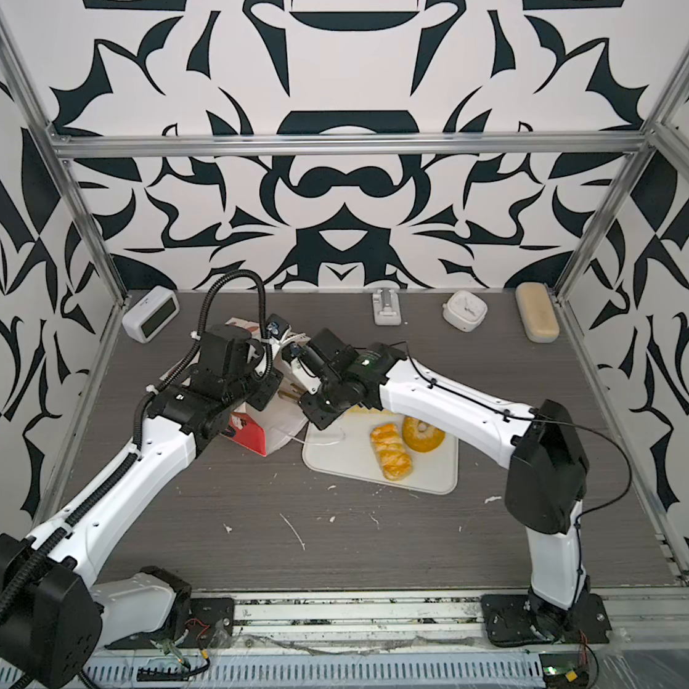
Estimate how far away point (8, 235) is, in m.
0.85
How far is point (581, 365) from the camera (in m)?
1.12
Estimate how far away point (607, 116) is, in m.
0.93
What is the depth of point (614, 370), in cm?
106.5
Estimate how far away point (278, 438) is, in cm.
87.2
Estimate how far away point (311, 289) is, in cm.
126.6
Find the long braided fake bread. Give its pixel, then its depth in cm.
(392, 451), 89.6 cm
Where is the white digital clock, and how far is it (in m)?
(148, 318), 1.087 m
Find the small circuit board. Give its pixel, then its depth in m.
(564, 672), 0.715 m
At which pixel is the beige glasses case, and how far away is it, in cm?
(540, 320), 112.5 cm
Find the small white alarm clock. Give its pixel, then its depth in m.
(464, 310), 1.150 m
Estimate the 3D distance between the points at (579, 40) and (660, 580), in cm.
95.1
